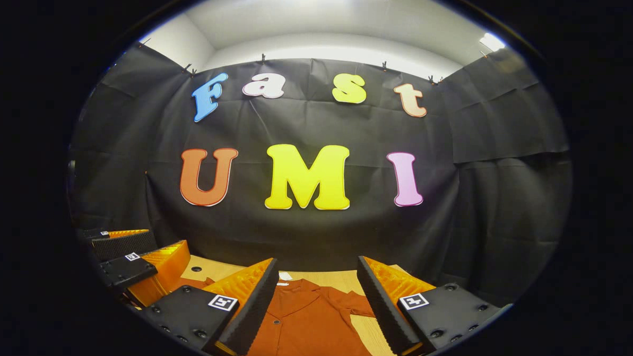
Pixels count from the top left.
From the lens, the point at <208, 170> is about 27.9in away.
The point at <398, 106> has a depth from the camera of 35.5in.
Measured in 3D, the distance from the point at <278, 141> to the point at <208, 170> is 14.8in.
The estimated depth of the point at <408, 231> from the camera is 30.1in.
